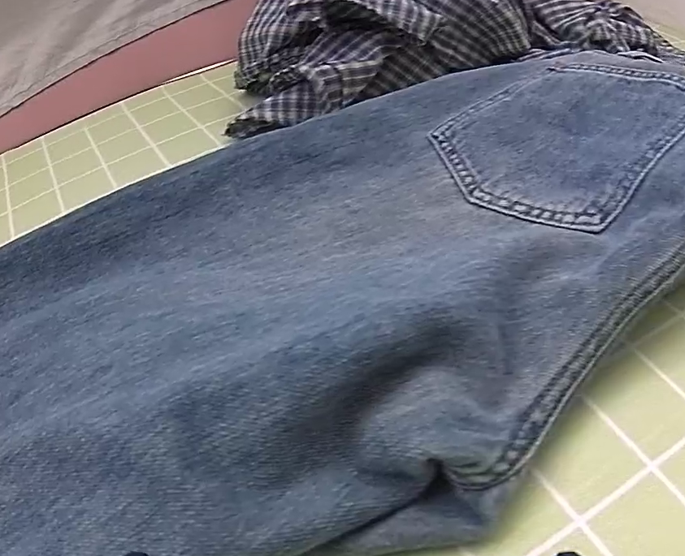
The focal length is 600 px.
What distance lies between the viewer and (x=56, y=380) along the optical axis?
8.42 inches

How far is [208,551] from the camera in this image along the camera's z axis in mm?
155

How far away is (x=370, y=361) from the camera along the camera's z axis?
0.18 m

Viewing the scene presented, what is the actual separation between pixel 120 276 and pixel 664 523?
26.1 cm

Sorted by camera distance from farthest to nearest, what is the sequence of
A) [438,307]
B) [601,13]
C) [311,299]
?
[601,13] → [311,299] → [438,307]

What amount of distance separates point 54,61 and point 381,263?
0.41 metres

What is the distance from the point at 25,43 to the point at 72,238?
29.4cm

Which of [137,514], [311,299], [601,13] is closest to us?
[137,514]

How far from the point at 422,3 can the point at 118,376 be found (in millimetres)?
360

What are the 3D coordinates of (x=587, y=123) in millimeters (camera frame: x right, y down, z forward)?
(132, -90, 307)

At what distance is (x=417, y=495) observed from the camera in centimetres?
17.9

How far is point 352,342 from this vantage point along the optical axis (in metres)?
0.18

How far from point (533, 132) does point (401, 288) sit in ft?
0.54

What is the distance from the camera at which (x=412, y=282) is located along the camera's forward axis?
21.6 cm

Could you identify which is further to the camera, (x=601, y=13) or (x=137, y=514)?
(x=601, y=13)

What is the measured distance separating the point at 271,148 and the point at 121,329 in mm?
137

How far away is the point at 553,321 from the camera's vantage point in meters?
0.21

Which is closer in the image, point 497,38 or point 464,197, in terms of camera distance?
point 464,197

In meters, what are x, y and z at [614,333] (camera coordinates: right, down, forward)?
(0.101, 0.017, 0.208)

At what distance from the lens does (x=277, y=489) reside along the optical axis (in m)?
0.17

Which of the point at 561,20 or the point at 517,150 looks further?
the point at 561,20

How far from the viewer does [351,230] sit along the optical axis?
0.29 m

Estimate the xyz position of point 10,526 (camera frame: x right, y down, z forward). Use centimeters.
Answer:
(-11.3, 7.7, 16.8)
